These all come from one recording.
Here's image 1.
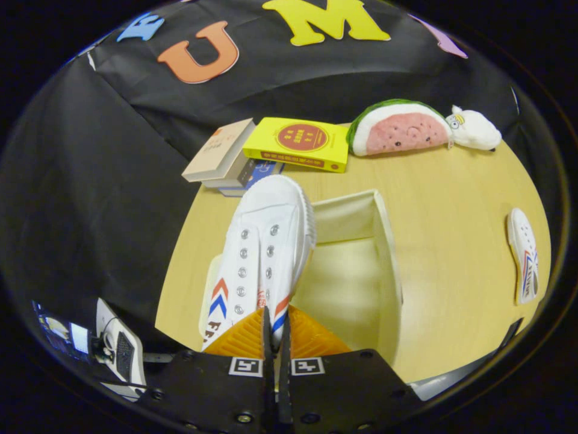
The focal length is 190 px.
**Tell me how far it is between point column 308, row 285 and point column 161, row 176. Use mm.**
875

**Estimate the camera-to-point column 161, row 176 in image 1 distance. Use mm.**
775

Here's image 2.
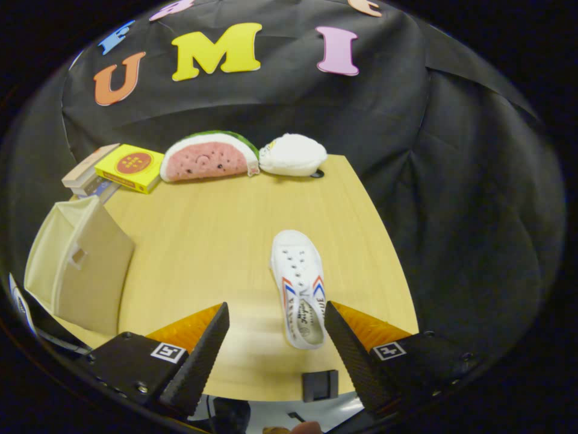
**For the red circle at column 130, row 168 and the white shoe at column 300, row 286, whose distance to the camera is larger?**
red circle

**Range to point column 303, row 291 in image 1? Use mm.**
307

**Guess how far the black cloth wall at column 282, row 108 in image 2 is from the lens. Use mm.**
662

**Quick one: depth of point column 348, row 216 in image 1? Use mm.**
256

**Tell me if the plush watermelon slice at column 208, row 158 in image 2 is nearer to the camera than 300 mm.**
no

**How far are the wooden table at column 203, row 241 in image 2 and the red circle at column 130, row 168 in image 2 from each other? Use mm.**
432

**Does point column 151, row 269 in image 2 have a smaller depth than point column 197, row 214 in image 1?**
yes

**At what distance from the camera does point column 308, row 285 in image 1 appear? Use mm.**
311

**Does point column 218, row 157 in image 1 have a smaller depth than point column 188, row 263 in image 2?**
no

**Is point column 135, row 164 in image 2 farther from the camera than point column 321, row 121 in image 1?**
no

